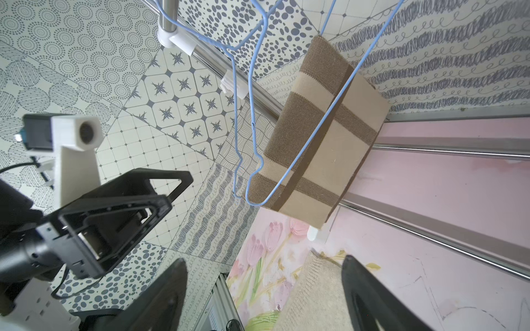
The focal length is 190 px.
Q: Operator check: the brown-and-beige striped scarf seen at [321, 137] left or right of TCP?
A: From what I can see, right.
Q: How far must you still advance to be level with the brown-and-beige striped scarf seen at [321, 137]?
A: Around 27.4 cm to go.
